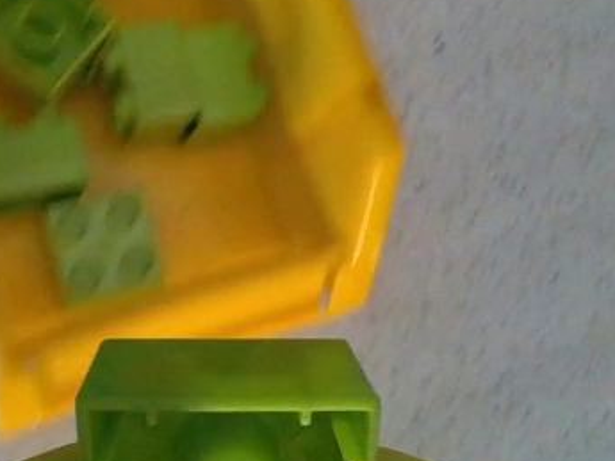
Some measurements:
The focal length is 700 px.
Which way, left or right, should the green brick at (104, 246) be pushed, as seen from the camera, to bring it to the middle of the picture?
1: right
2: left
1
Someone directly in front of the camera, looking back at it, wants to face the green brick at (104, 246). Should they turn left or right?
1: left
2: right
2
